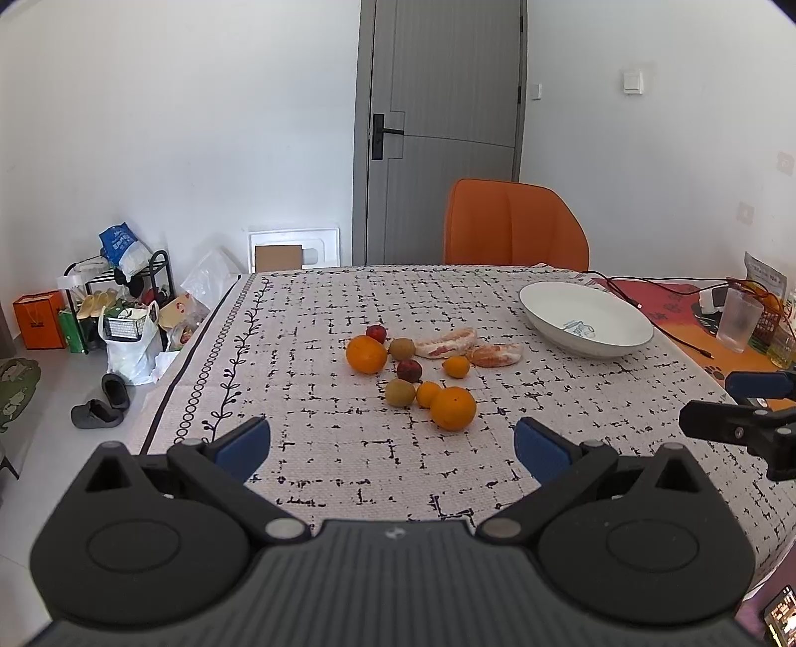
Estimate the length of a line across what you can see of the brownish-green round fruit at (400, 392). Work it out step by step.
Real size ≈ 2.7 cm
Edge pixels: (384, 392), (415, 392)
Apparent size = 415 − 384 = 31 px
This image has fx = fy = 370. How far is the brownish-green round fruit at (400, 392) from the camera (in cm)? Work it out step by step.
Depth = focal length × real size ÷ apparent size = 370 × 2.7 ÷ 31 = 32.2 cm
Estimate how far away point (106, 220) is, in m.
1.51
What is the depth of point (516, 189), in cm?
99.4
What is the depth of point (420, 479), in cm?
26.2
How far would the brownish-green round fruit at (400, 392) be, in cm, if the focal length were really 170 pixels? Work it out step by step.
Depth = focal length × real size ÷ apparent size = 170 × 2.7 ÷ 31 = 14.8 cm
